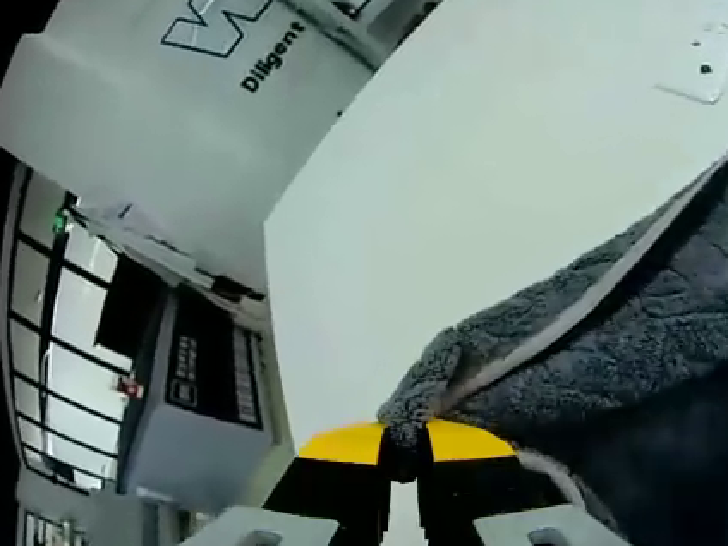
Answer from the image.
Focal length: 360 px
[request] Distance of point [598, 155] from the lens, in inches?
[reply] roughly 8.0 in
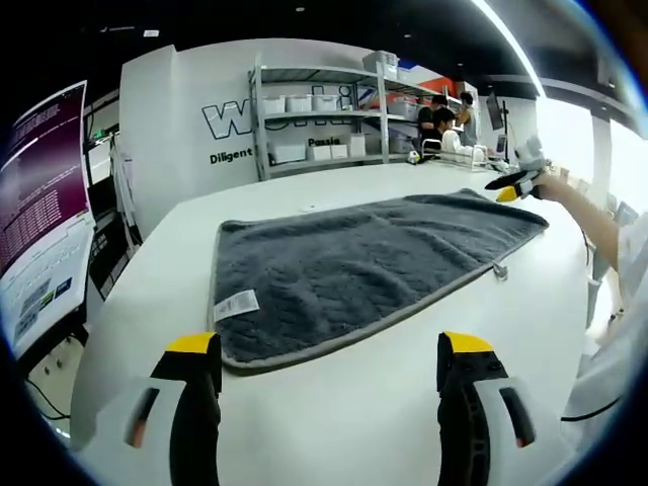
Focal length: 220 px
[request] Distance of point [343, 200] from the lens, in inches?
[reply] roughly 22.2 in
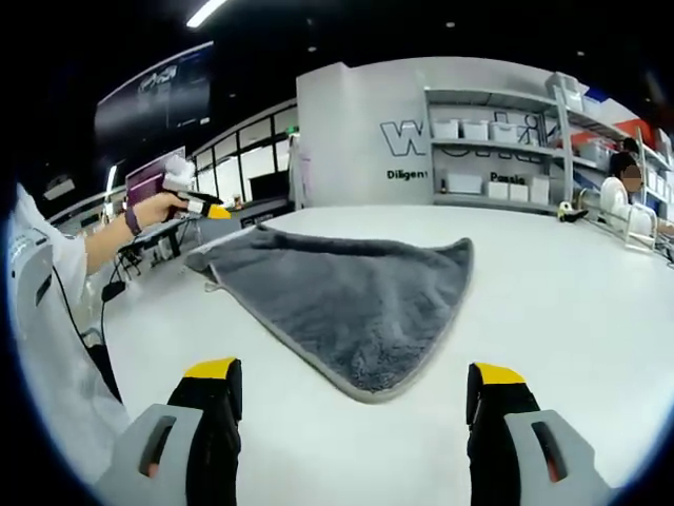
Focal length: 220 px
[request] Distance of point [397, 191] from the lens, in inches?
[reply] roughly 104.9 in
